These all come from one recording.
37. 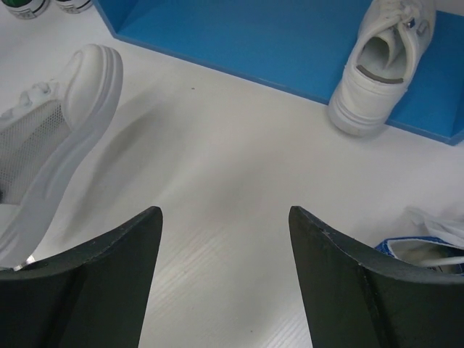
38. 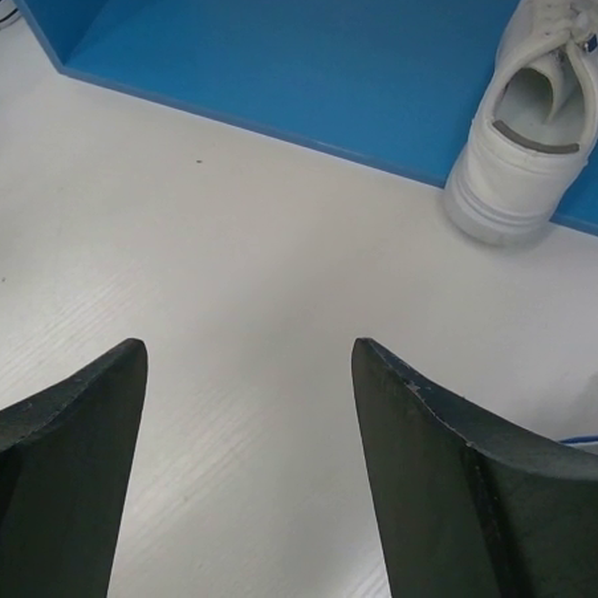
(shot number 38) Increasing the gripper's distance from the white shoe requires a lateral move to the left.
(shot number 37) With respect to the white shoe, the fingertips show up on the left side of the frame.
